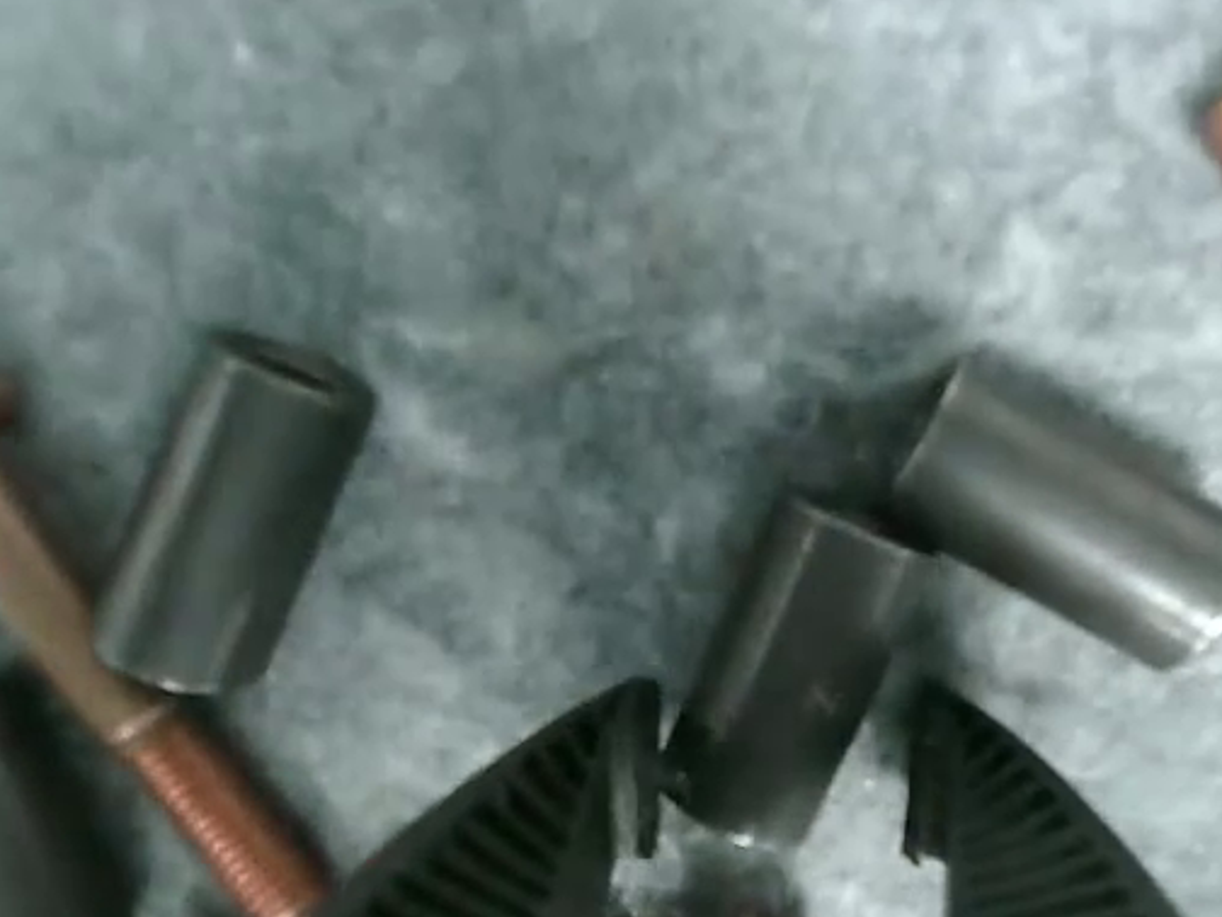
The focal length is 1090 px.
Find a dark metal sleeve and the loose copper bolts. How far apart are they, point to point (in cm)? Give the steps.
Dark metal sleeve: pixel (794, 641), depth ≈ 10.5 cm
Loose copper bolts: pixel (195, 804), depth ≈ 11.8 cm
Gap in the image plane ≈ 6.6 cm
Depth gap = 11.8 - 10.5 = 1.3 cm
Straight-line distance = √(gap in the image plane² + depth gap²) = √(6.6² + 1.3²) = 6.7 cm
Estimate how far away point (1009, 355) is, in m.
0.11
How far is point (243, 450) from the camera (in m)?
0.10
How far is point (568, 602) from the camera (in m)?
0.12
